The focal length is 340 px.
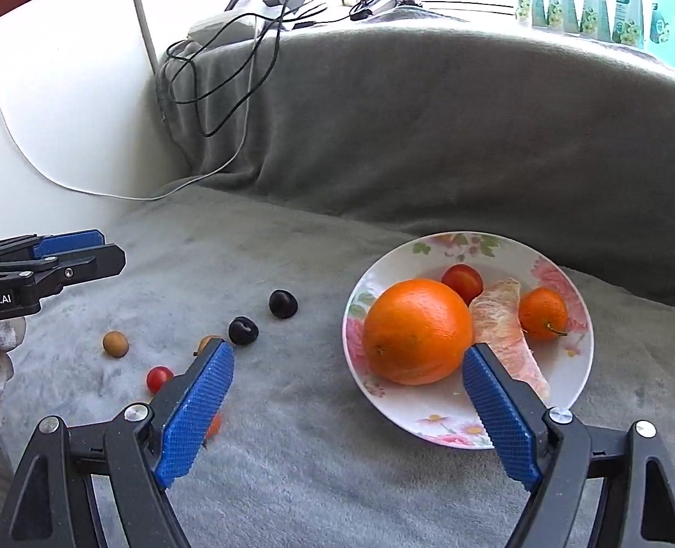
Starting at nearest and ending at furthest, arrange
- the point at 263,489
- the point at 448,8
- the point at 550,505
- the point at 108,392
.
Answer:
the point at 550,505, the point at 263,489, the point at 108,392, the point at 448,8

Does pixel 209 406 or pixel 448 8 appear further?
pixel 448 8

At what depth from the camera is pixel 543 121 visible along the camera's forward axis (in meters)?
0.21

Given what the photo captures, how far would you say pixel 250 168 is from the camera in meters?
0.43

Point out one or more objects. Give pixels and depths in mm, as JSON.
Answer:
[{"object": "plate", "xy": [458, 435], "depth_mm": 162}]

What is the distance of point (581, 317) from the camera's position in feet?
0.62

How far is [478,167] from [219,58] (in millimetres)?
323

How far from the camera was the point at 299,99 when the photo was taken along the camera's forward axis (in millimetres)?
316

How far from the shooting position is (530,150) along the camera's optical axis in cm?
22.8

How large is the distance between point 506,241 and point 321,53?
0.24m

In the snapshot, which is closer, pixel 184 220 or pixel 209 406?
pixel 209 406

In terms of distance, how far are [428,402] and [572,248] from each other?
0.20 m

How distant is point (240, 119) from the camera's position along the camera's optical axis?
378mm

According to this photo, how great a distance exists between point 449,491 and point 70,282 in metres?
0.24

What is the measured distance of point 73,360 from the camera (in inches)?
10.11

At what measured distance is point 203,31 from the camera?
35.2 centimetres

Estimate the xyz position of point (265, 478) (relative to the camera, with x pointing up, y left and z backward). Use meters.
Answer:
(-0.126, 0.044, -0.177)

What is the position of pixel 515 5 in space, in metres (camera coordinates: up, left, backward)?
(0.473, -0.317, -0.390)
